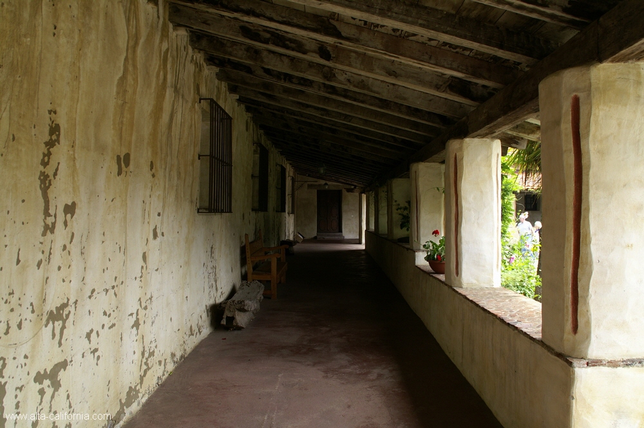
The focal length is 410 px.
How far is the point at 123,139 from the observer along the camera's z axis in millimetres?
2578

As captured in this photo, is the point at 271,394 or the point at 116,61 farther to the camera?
the point at 271,394

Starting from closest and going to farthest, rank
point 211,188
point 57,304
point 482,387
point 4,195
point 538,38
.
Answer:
1. point 4,195
2. point 57,304
3. point 538,38
4. point 482,387
5. point 211,188

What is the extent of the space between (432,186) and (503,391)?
11.8 ft

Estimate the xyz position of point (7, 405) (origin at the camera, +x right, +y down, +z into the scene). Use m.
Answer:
(-1.26, 0.77, 1.64)

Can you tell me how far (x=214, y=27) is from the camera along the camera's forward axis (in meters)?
3.38

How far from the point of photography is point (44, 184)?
1.87 meters

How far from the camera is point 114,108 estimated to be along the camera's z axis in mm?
2461

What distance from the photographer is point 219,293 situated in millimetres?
4926

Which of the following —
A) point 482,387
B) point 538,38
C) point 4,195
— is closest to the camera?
point 4,195

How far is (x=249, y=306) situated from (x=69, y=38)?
328cm

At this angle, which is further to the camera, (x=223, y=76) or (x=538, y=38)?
(x=223, y=76)

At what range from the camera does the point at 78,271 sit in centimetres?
212

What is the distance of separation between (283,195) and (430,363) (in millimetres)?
7824

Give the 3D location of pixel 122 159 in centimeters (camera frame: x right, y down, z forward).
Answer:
(-125, -34, 256)

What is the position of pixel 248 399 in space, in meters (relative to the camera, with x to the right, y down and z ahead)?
(-0.53, 1.32, 2.92)

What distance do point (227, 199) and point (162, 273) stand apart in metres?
1.74

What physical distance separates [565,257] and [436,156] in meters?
3.22

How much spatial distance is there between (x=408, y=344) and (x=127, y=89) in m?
3.33

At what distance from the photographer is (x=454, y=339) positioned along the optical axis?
3.57 metres

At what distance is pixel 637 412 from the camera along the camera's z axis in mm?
1835

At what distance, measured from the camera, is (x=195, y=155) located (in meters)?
3.97

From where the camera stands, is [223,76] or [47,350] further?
[223,76]
